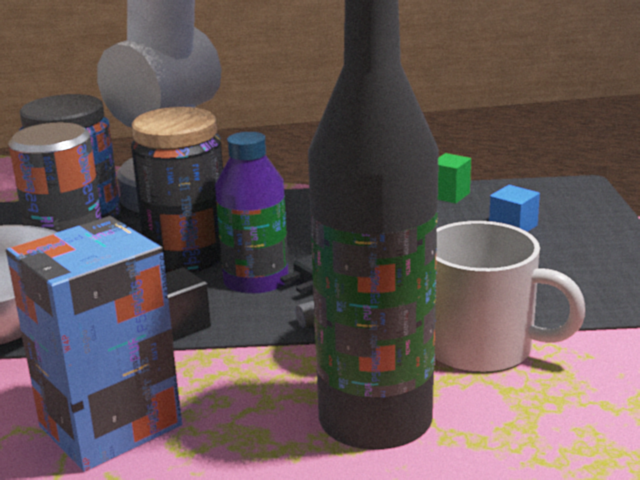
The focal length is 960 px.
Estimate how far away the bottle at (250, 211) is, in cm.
78.7
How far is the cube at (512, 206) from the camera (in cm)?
90.1
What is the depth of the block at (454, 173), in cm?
96.0
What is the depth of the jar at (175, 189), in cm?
82.3
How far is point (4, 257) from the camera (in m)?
0.798
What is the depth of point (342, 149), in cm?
53.0
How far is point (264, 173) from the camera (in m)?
0.760
